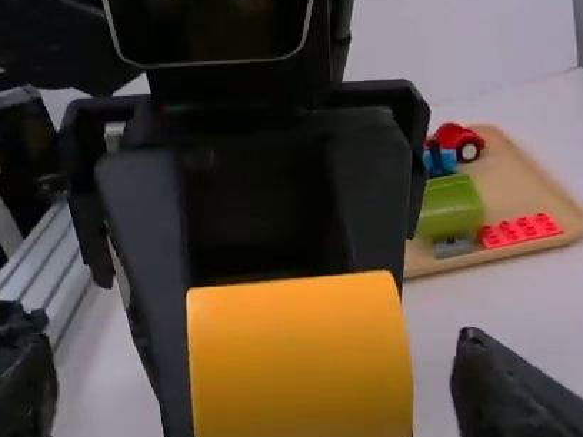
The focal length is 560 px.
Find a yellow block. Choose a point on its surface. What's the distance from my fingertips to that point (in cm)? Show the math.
Where the fingertips would meet: pixel (255, 362), depth ≈ 9.5 cm
Yellow block: pixel (299, 360), depth ≈ 7.8 cm
Ahead = object depth − fingertip depth = 7.8 − 9.5 = -1.7 cm
Right of the fingertips ≈ 0.6 cm
Down from the fingertips ≈ -0.6 cm
Straight-line distance = √(ahead² + right² + down²) = √((-1.7)² + 0.6² + (-0.6)²) = 1.9 cm
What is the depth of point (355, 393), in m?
0.077
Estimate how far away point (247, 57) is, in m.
0.130
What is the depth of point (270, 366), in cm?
7.8
